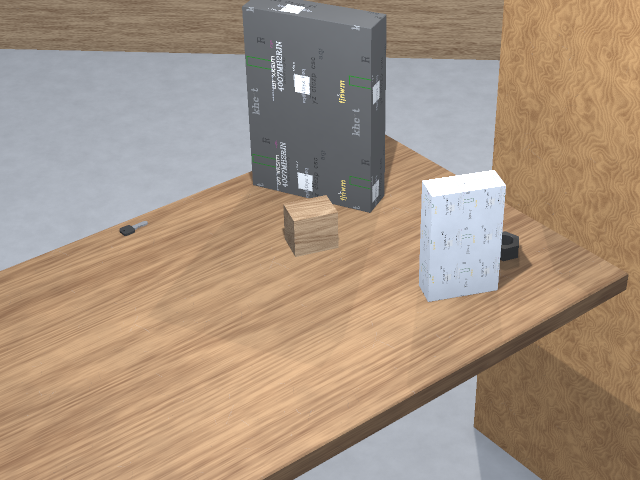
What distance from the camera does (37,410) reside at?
1355 mm

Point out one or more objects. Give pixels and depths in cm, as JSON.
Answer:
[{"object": "box", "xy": [461, 235], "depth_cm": 146.5}]

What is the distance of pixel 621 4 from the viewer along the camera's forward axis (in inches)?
71.00

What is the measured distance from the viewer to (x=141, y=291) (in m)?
1.54

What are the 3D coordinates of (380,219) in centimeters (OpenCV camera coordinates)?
(8.7, -3.0, 167.7)

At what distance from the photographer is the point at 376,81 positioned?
159.1cm

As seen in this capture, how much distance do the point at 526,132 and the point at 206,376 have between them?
3.023 feet

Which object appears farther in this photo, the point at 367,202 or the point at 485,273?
the point at 367,202

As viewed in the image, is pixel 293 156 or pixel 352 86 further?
pixel 293 156

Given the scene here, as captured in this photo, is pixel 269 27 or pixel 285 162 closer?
pixel 269 27

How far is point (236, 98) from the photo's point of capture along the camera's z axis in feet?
12.78

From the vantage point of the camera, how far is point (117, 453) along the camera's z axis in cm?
129.3

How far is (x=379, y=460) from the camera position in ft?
8.15

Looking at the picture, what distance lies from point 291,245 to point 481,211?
29.1cm

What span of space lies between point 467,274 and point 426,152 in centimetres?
209.6

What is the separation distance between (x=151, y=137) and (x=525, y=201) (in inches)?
70.96

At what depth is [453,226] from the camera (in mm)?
1454

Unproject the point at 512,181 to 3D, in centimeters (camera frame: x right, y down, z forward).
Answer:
(35.7, -10.8, 216.0)
